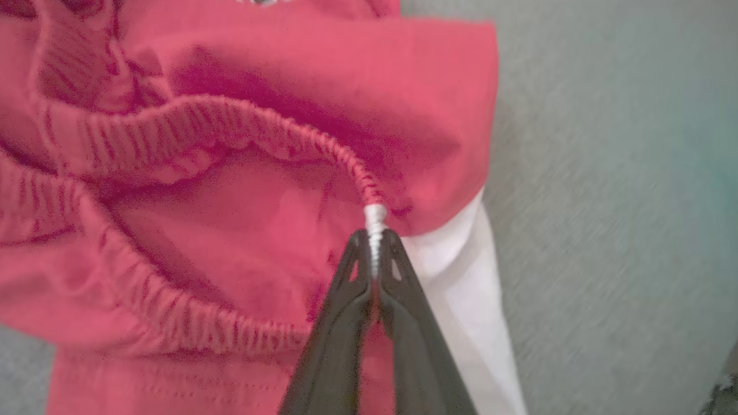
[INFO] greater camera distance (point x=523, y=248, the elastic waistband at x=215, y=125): point x=523, y=248
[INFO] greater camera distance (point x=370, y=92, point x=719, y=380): point x=719, y=380
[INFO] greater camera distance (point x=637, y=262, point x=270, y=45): point x=637, y=262
